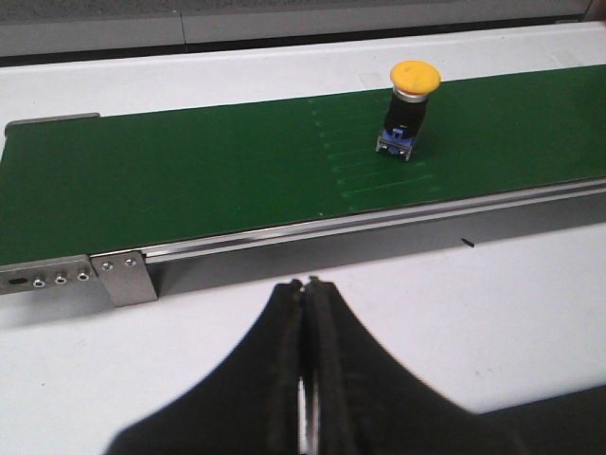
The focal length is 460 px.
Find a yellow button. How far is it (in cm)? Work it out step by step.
Position in the image: (413, 76)
Edge pixels: (391, 77), (439, 77)
Size in pixels = 439 - 391 = 48 px
True size ≈ 3.5 cm
Distance from the camera = focal length * true size / size in pixels = 460 * 3.5 / 48 = 33.5 cm
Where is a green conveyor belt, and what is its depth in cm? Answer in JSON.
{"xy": [106, 184], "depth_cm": 36.8}
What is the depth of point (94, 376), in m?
0.34
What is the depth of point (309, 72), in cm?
59.2
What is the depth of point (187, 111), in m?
0.43
